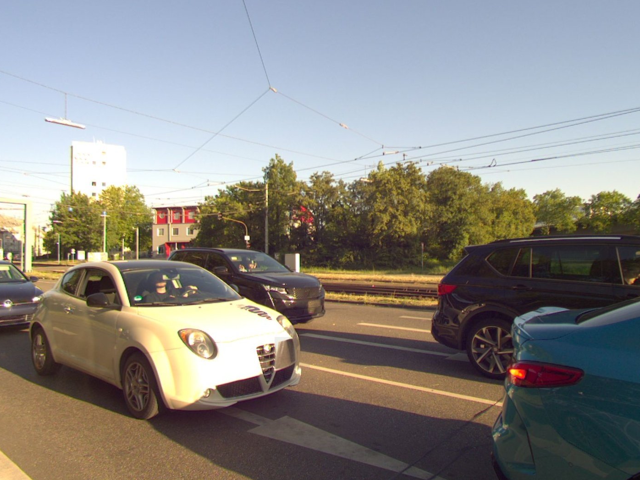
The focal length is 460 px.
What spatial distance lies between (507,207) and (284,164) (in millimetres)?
29969

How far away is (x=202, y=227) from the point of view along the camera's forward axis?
226 ft

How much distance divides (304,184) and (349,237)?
8933mm

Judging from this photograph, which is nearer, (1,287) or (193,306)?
(193,306)

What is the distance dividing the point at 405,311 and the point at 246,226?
188 ft

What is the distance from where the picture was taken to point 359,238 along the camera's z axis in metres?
51.4

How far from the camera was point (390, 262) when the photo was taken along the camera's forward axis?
48035mm

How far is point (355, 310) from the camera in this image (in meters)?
12.9

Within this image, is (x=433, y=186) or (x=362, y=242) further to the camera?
(x=362, y=242)

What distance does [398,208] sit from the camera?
46981 millimetres

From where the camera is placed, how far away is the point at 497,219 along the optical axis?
6026 cm

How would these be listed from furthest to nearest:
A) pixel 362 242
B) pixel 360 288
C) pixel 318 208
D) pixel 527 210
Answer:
pixel 527 210 > pixel 318 208 > pixel 362 242 > pixel 360 288

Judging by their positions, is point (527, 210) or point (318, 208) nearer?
point (318, 208)

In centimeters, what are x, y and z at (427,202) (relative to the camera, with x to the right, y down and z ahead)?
(1169, -391, 4944)

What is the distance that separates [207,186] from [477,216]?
3229 cm

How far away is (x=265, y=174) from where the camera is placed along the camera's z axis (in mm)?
63302

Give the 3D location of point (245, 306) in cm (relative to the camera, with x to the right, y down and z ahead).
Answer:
(-80, 70, 489)

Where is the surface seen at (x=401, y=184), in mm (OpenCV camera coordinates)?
(8273, -5454, 46240)

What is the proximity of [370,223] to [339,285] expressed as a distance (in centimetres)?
2337

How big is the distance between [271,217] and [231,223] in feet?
18.5

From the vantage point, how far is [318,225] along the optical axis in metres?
56.0

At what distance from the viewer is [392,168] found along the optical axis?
49104 millimetres

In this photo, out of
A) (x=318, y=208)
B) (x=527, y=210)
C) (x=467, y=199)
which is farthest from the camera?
(x=527, y=210)
